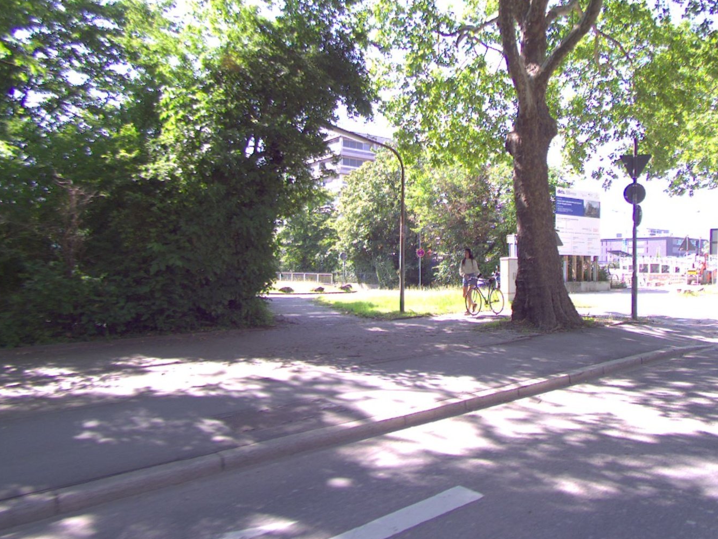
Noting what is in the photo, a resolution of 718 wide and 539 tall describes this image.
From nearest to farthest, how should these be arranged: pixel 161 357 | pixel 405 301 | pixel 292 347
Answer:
pixel 161 357
pixel 292 347
pixel 405 301

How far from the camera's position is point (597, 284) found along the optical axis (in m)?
34.9

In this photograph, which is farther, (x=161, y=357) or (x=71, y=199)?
(x=71, y=199)

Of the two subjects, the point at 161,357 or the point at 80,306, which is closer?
the point at 161,357

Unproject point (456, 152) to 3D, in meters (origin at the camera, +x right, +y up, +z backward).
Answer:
(3.28, 3.80, -17.83)

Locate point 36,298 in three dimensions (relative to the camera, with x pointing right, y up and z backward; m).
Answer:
(-4.93, -0.43, -8.45)

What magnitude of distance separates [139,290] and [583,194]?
3231 centimetres

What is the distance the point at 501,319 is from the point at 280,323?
494 centimetres

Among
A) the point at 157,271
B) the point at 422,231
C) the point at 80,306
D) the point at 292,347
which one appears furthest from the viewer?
the point at 422,231

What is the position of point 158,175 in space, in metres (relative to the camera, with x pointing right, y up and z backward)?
(-3.40, 1.55, -9.25)

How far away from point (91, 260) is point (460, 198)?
2619 cm

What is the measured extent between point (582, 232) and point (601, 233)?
2.14 m

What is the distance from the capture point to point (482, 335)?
995cm

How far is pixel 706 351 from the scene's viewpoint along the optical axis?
31.4 ft

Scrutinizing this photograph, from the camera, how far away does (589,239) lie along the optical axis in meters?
35.6

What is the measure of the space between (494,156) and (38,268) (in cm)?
1400

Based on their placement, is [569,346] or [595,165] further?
[595,165]

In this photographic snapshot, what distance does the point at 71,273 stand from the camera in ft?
34.5

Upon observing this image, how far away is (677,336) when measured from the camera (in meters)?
10.9

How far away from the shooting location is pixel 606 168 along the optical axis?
1884cm

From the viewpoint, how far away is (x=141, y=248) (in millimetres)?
9802

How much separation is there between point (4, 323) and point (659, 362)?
34.0 feet

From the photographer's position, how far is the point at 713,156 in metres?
23.9
